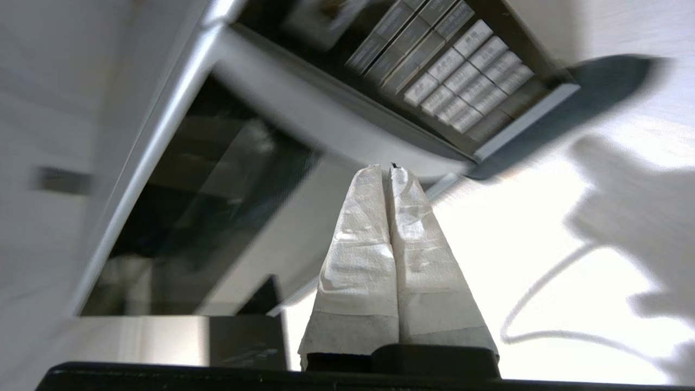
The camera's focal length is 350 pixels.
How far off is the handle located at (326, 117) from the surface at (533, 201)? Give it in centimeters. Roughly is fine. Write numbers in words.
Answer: twenty-one centimetres
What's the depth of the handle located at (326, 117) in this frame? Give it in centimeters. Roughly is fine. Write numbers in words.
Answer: twenty-two centimetres
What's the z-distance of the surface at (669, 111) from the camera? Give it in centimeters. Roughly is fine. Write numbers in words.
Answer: twenty-five centimetres
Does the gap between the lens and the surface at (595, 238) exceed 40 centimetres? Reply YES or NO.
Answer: NO
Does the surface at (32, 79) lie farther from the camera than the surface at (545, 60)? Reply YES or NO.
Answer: YES
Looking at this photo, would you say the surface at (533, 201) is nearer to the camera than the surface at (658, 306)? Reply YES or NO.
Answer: NO
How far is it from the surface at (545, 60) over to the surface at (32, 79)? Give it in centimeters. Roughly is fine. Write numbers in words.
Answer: seventy centimetres
